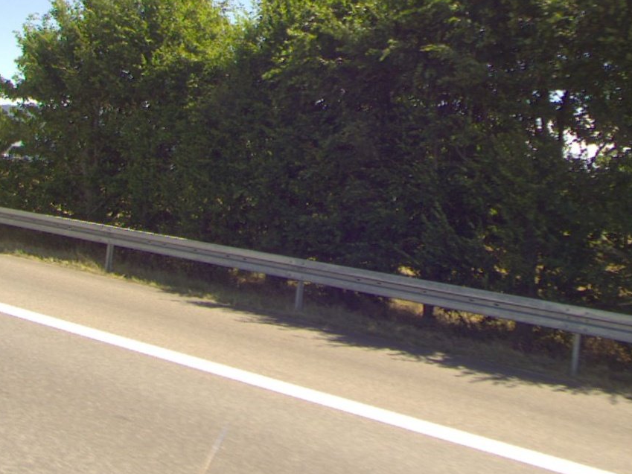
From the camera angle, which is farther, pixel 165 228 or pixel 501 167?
pixel 165 228

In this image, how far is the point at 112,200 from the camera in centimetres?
1580

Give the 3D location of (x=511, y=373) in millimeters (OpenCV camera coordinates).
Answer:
(2193, 1465, 8311)

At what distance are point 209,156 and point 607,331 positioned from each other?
8321 millimetres

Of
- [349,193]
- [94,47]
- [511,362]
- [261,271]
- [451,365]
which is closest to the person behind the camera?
[451,365]

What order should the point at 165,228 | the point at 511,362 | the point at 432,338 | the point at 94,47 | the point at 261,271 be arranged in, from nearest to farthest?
the point at 511,362
the point at 432,338
the point at 261,271
the point at 165,228
the point at 94,47

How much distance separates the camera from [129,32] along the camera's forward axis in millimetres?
14801

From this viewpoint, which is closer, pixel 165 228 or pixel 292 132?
pixel 292 132

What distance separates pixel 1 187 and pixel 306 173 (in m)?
8.07

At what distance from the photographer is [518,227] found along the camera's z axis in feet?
36.6

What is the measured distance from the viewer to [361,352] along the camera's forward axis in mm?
8291

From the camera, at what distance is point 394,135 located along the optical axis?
12.4 meters

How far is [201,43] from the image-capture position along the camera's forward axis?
15420 mm

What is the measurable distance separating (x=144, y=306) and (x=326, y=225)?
426 cm

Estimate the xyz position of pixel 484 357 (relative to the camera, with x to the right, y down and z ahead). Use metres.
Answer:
(2.06, 1.41, 9.04)

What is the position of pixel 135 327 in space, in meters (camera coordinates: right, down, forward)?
(-1.96, 0.94, 8.02)

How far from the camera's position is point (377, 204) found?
12.2 metres

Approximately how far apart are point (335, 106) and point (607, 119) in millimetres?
4802

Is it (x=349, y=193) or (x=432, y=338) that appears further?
(x=349, y=193)

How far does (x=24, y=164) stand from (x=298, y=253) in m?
8.28

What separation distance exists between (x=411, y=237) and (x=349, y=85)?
110 inches

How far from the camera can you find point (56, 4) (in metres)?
16.7

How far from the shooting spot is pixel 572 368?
31.6 ft
